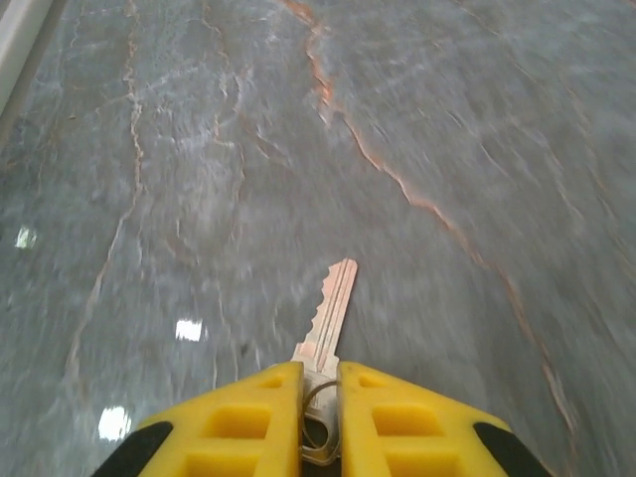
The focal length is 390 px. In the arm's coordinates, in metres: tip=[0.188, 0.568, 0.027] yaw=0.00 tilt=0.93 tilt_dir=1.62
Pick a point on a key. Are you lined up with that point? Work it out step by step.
Key: at (316, 352)
Spot straight below the gripper: (325, 384)
Error right in the image ≈ -0.002 m
Error up in the image ≈ 0.008 m
Image right, in the arm's axes = (cos(yaw), sin(yaw)) = (cos(0.00), sin(0.00)) = (1.000, 0.000)
Image up, in the arm's axes = (-sin(yaw), cos(yaw)) = (0.000, 1.000)
Move = error right × image right + error up × image up = -0.002 × (1.000, 0.000) + 0.008 × (0.000, 1.000) = (-0.002, 0.008) m
New position = tip + move = (0.188, 0.568) + (-0.002, 0.008) = (0.186, 0.576) m
Distance to move = √((-0.002)² + 0.008²) = 0.008 m
Lined up (within 0.02 m)? 0.008 < 0.02, so yes
